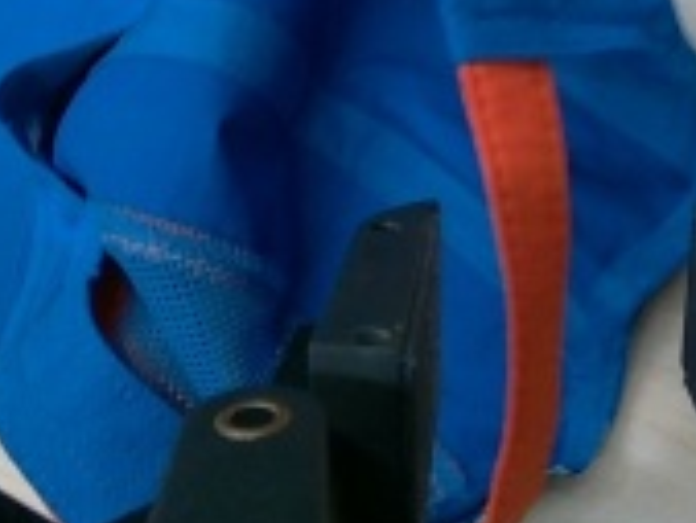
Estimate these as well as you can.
What is the Euclidean distance between the surface at <315, 277> and the cap near <236, 35>, in inches? Answer in JSON.
Answer: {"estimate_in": 2.2}
Estimate the real-world distance between the surface at <376, 516> and the surface at <216, 199>. Report lengths in inches. Answer in JSON.
Answer: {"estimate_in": 4.4}
What's the range from the camera to the cap near <236, 35>, in inches? Answer in JSON.
Answer: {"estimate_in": 7.1}
Does the surface at <179, 245> lie beyond 12 inches of the camera? Answer in JSON.
Answer: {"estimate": false}
For this photo, is the surface at <376, 516> or the surface at <216, 199> closer to the camera? Answer in JSON.
Answer: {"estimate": "surface at <376, 516>"}
What is the distance between the camera and the surface at <265, 22>, in inches? Answer in JSON.
Answer: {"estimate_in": 7.2}
Find the depth of the surface at <315, 277>. Report lengths in inches. Answer in JSON.
Answer: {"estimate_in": 8.0}
What's the range from the camera to the surface at <348, 224>, in inches? Answer in JSON.
Answer: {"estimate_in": 8.0}
